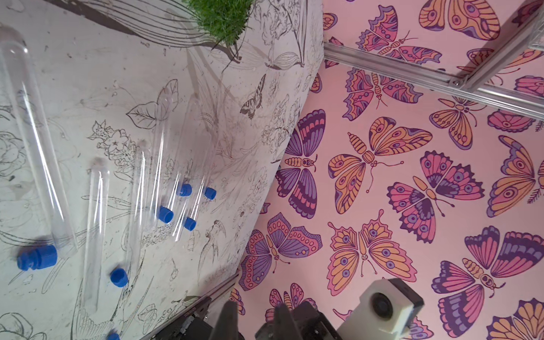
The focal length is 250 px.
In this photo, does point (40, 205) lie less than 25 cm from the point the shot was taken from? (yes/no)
yes

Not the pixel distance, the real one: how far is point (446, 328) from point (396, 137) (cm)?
About 49.3 cm, straight-line.

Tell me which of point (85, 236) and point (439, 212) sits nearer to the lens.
Point (85, 236) sits closer.

